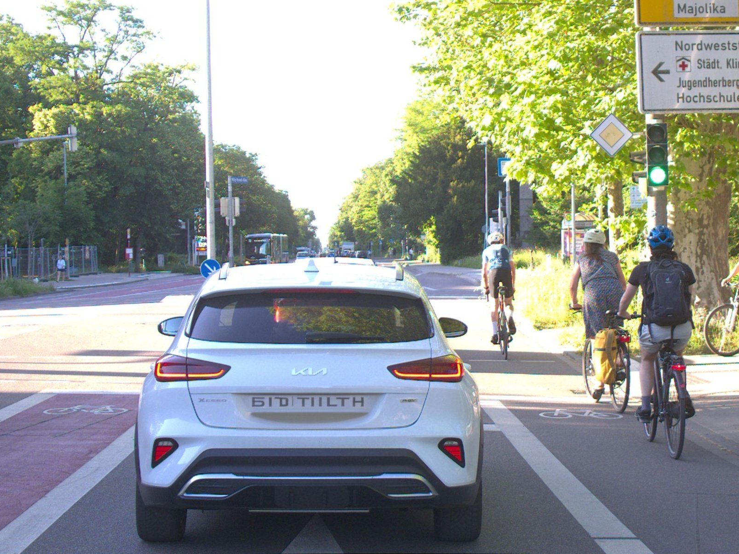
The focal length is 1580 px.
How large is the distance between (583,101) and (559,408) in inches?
285

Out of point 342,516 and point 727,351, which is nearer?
point 342,516

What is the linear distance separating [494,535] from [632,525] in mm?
1273

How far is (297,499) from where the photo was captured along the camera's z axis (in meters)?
7.49

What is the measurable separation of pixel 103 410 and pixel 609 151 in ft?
27.8

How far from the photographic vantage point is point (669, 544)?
339 inches

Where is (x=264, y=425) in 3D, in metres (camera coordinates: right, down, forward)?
(-0.49, 0.69, 7.40)

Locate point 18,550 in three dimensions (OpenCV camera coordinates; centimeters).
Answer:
(-183, 142, 829)

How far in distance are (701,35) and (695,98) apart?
80 cm

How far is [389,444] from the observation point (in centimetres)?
752

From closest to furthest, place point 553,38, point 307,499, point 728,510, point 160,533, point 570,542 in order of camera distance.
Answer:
point 307,499 < point 160,533 < point 570,542 < point 728,510 < point 553,38

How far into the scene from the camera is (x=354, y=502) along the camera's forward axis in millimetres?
7549

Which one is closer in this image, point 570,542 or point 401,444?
point 401,444

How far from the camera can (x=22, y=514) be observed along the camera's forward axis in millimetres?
9399

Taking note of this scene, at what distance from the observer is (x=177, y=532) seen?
764 centimetres

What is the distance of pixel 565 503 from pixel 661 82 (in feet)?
37.2

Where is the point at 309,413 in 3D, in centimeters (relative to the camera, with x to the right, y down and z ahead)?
(-28, 65, 753)

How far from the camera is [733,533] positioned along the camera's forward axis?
8.91 m

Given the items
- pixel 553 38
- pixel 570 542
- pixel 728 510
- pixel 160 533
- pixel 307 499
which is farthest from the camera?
pixel 553 38

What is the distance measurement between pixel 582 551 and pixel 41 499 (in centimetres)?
363

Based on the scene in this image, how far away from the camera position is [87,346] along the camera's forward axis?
986 inches

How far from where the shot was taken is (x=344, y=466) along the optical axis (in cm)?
756

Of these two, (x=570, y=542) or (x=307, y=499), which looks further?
(x=570, y=542)
